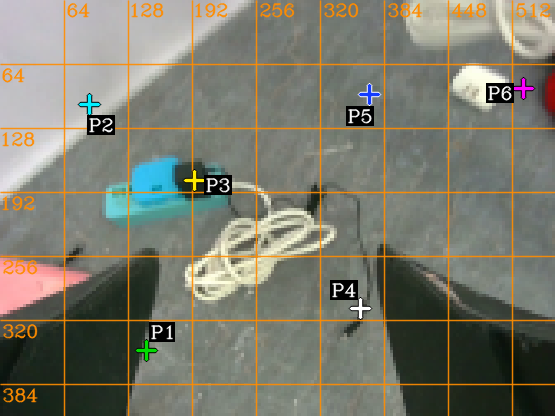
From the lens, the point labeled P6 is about 53.1 cm away.
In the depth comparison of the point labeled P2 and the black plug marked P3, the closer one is the black plug marked P3.
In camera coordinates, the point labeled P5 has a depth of 55.5 cm.
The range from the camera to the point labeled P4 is 42.5 cm.
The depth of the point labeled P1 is 43.0 cm.
